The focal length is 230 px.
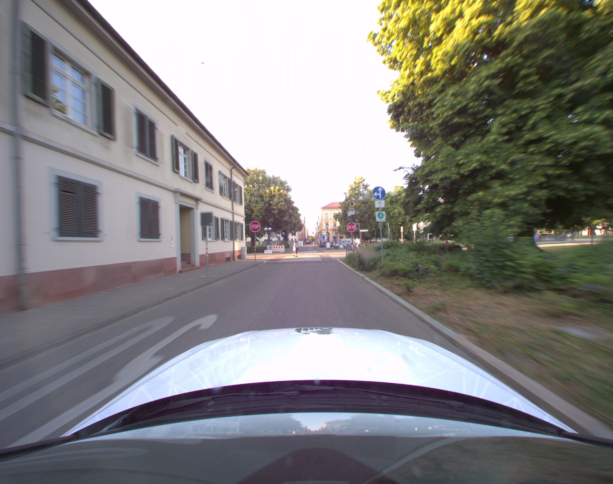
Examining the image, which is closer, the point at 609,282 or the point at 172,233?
the point at 609,282

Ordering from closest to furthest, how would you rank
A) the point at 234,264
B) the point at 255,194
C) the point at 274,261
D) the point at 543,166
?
1. the point at 543,166
2. the point at 234,264
3. the point at 274,261
4. the point at 255,194

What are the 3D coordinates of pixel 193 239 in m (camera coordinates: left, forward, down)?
(6.76, 13.20, -0.04)

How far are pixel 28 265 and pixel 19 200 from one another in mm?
1480

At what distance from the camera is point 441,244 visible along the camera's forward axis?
39.3 ft

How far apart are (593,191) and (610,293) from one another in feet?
25.3

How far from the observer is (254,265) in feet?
53.5

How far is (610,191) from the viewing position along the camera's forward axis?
8.25 m

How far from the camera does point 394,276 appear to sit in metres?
7.85

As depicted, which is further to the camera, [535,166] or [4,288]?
[535,166]

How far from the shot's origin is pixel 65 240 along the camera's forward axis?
626 centimetres

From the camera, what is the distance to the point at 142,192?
30.2ft

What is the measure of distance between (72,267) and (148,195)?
4.03m

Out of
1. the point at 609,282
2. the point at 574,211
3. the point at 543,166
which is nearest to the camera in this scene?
the point at 609,282

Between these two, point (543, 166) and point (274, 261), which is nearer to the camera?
point (543, 166)

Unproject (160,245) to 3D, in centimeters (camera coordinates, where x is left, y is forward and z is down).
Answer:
(670, 1020, 21)

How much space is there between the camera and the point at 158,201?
33.2 feet

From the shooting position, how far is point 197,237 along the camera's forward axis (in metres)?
13.4

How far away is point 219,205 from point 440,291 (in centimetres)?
1507

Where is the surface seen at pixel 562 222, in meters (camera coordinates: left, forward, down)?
(-12.70, 11.60, -0.90)

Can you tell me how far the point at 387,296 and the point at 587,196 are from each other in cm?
924

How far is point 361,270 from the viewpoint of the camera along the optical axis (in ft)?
36.3

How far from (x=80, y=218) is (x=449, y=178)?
40.3ft
